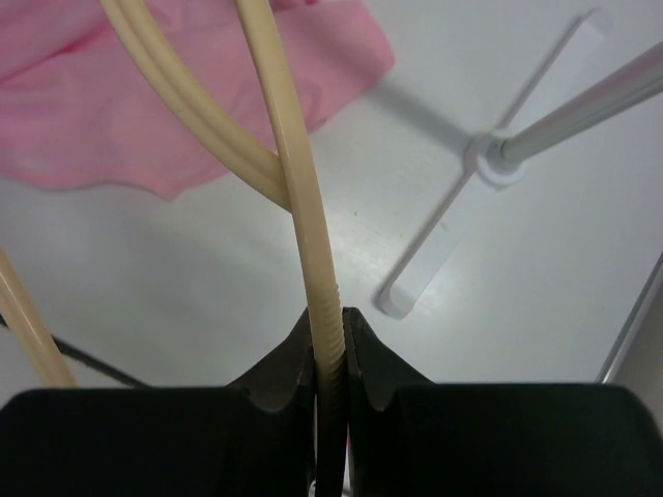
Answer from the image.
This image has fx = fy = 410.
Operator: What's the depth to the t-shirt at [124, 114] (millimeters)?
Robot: The depth is 370 millimeters.
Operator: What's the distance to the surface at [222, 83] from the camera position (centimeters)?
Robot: Estimated at 36.8 centimeters.
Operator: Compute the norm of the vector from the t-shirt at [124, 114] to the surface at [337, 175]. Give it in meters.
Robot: About 0.203 meters.
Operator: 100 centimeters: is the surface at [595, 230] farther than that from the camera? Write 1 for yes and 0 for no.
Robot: 0
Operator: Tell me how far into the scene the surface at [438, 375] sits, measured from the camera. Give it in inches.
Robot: It's about 16.2 inches away.
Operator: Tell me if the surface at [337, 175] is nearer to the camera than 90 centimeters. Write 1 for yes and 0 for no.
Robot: 1
